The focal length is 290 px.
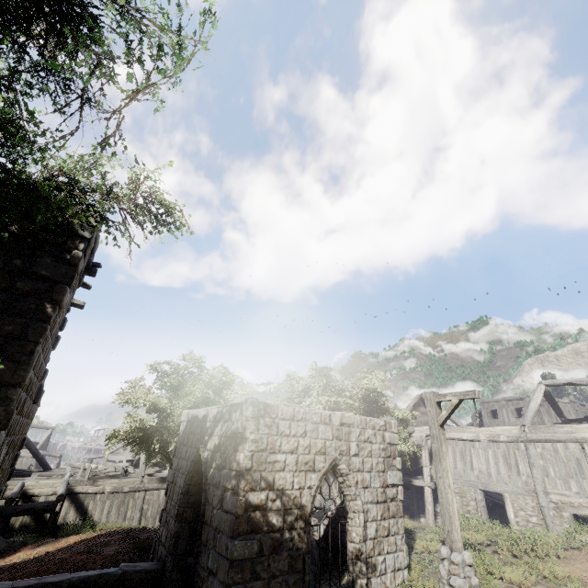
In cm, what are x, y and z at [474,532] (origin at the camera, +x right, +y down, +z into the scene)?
(708, 934, 1152)

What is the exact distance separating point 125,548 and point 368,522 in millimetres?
10327

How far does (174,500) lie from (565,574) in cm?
1214

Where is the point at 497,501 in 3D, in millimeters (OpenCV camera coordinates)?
(13400, 13642, 19359)

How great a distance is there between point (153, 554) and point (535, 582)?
38.7ft

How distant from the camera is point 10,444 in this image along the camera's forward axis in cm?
682

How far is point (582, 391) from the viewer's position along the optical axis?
3147 inches

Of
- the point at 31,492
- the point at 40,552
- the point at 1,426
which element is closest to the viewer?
the point at 1,426

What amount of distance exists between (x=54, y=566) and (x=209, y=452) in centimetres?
793

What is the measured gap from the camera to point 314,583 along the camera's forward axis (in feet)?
29.1

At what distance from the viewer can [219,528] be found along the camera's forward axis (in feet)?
23.3

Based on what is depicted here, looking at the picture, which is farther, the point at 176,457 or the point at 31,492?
the point at 31,492

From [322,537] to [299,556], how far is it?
202 inches

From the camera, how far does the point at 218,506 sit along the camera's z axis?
24.8 ft

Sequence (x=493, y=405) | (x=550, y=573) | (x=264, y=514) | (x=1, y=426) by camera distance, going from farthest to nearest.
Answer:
(x=493, y=405) > (x=550, y=573) > (x=264, y=514) > (x=1, y=426)

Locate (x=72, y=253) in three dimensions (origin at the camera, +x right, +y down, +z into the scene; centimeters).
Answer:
(-493, -91, 653)

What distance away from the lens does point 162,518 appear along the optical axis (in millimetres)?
10492

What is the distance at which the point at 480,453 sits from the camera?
17438mm

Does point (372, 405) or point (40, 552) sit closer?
point (40, 552)

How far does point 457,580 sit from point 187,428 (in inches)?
357

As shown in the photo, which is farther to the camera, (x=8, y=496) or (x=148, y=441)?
(x=8, y=496)

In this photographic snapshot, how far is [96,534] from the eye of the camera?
1434 centimetres

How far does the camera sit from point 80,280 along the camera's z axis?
800cm
